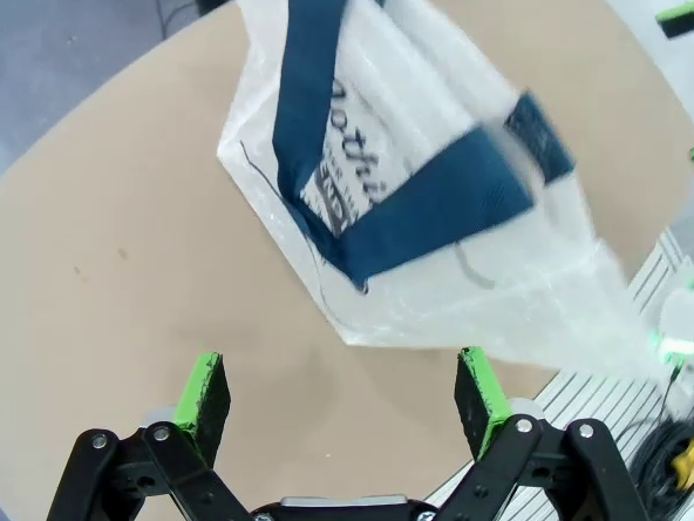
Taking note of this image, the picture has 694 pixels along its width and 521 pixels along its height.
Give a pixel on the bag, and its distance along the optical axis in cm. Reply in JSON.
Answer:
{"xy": [448, 205], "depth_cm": 17.7}

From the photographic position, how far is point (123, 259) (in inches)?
15.89

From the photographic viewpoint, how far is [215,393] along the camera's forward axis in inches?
4.94

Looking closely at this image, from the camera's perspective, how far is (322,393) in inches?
16.46

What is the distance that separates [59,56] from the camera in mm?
1223

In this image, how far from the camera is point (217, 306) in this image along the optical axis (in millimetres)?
413

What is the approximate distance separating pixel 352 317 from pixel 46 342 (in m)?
0.341

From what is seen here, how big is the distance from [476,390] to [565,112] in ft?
1.668

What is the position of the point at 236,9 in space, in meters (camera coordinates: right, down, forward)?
(-0.137, -0.305, 0.445)

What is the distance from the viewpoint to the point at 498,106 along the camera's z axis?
0.159 metres

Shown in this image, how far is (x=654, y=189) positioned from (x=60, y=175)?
786 mm

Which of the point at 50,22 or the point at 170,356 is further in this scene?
the point at 50,22

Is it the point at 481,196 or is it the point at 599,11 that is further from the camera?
the point at 599,11

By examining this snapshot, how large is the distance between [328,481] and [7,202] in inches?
19.34

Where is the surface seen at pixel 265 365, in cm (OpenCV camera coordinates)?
(-8.2, 10.5, 41.3)

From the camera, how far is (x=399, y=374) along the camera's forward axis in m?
0.430

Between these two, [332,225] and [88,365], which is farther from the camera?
[88,365]

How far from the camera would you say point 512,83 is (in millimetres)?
483
